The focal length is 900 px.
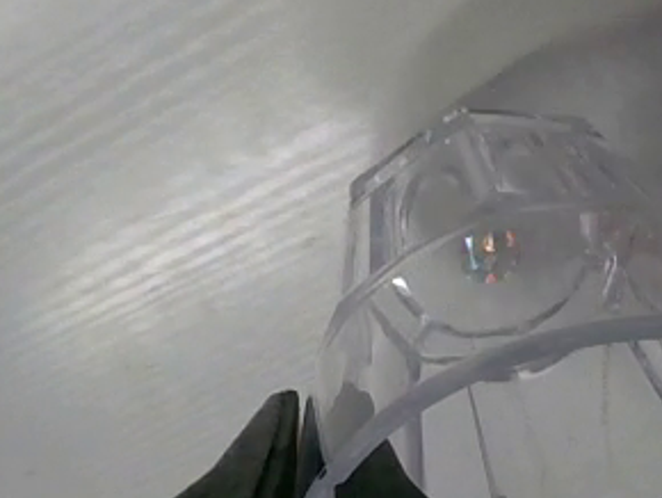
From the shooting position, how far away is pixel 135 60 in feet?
0.696

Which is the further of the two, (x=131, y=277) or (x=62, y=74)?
(x=131, y=277)

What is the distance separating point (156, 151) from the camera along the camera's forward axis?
222mm

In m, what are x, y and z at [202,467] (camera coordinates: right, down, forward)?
(-0.039, 0.065, 0.266)

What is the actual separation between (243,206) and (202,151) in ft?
0.055

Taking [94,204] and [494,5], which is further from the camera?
[94,204]

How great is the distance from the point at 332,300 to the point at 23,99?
9.0cm

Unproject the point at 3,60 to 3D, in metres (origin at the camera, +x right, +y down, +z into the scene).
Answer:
(-0.077, -0.044, 0.216)

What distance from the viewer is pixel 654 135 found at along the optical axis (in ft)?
0.677

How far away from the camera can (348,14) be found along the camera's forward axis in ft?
0.663

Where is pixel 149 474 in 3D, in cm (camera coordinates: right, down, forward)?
(-5.5, 6.8, 27.0)

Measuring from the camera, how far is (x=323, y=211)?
224mm

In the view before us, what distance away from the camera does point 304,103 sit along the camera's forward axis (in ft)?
0.696

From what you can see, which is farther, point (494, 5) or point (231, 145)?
point (231, 145)

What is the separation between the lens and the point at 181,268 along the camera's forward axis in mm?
236

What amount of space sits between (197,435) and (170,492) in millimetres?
25

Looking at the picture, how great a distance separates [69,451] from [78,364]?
0.033 meters

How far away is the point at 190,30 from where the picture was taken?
20.8 centimetres

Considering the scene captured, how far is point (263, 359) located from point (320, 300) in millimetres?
25

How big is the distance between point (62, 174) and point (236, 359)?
6.7cm

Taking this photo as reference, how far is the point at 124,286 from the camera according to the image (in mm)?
240
